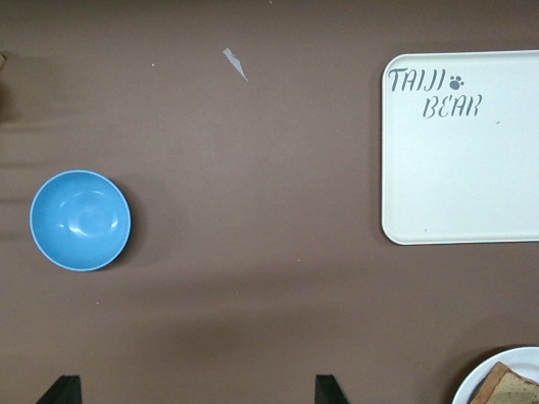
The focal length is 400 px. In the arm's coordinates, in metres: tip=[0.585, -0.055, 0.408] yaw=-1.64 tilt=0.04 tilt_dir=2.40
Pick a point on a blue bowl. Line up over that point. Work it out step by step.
Blue bowl: pixel (80, 220)
Going straight down, the gripper lands at: (224, 244)
Gap right in the picture ≈ -0.204 m
Gap up in the picture ≈ 0.038 m
Picture right, in the arm's axes = (cos(yaw), sin(yaw)) = (cos(-1.64), sin(-1.64)) = (-0.069, -0.998)
Picture up, in the arm's axes = (-sin(yaw), cos(yaw)) = (0.998, -0.069)
Move = gap right × picture right + gap up × picture up = -0.204 × (-0.069, -0.998) + 0.038 × (0.998, -0.069) = (0.052, 0.201) m
New position = tip + move = (0.585, -0.055) + (0.052, 0.201) = (0.637, 0.146) m
Distance to move = √(0.052² + 0.201²) = 0.208 m
Lined up already (within 0.02 m)? 0.208 ≥ 0.02, so no
